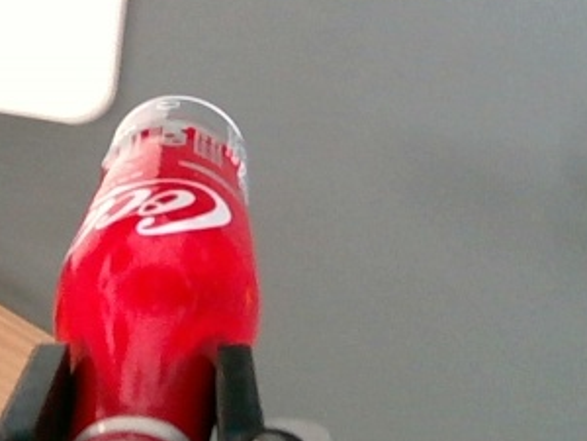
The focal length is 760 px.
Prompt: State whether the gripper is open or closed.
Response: Open, with jaws around the bottle

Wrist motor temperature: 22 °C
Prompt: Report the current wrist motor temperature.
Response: The wrist motor temperature is 22 °C.

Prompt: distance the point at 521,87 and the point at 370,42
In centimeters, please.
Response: Approximately 11.6cm.

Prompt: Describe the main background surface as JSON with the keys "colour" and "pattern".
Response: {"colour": "grey", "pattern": "plain"}

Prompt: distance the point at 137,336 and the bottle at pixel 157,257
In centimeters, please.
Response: Approximately 1.8cm.

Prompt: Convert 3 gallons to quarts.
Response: 3 gallons is equal to 12 quarts.

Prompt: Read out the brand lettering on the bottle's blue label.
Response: The label is red, reading "Coca" in part.

